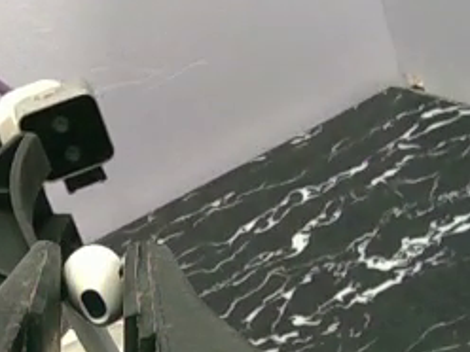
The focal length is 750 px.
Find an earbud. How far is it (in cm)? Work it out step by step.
Location: (91, 267)
Opposite edges: (92, 245), (92, 322)
Span in pixels = 322 − 245 = 77 px
Real span ≈ 1.5 cm
Depth = focal length × real span ÷ span in pixels = 750 × 1.5 ÷ 77 = 14.6 cm
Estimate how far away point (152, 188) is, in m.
0.79
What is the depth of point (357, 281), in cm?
54.7
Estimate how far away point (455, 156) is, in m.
0.65
